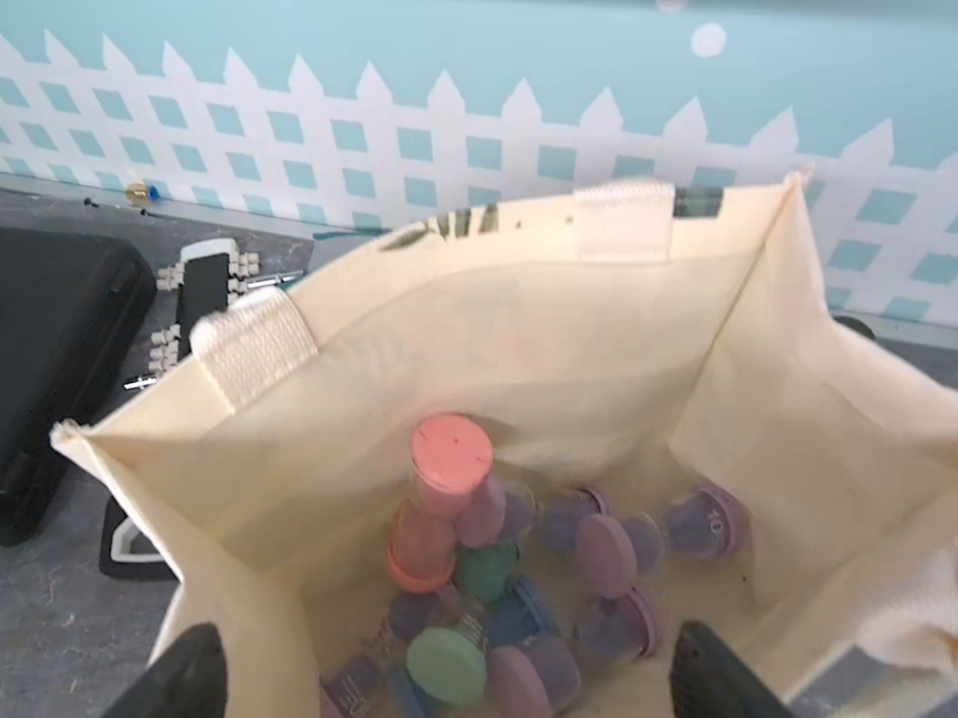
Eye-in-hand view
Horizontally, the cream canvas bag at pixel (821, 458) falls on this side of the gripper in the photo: right
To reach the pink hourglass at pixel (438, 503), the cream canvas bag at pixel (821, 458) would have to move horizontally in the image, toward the left.
